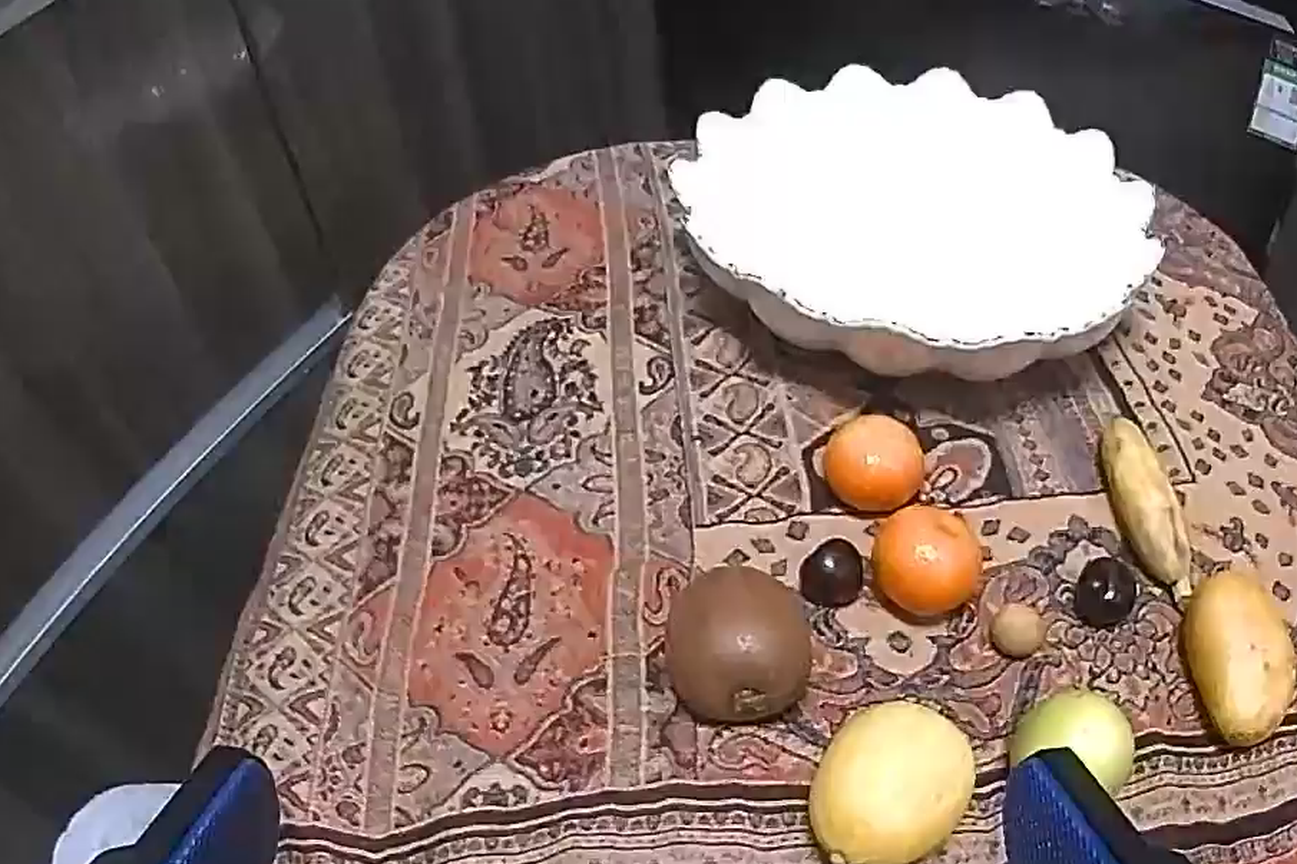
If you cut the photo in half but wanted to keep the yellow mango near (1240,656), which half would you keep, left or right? right
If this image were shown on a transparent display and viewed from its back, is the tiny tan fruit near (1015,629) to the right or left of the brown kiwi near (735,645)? left
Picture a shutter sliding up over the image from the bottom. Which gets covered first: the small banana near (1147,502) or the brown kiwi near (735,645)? the brown kiwi
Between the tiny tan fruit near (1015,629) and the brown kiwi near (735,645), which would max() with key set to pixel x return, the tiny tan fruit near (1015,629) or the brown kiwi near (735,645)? the tiny tan fruit
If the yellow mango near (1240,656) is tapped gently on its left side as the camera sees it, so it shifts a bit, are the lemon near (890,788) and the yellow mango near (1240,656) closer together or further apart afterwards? further apart
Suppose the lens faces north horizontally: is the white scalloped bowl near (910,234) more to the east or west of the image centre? east
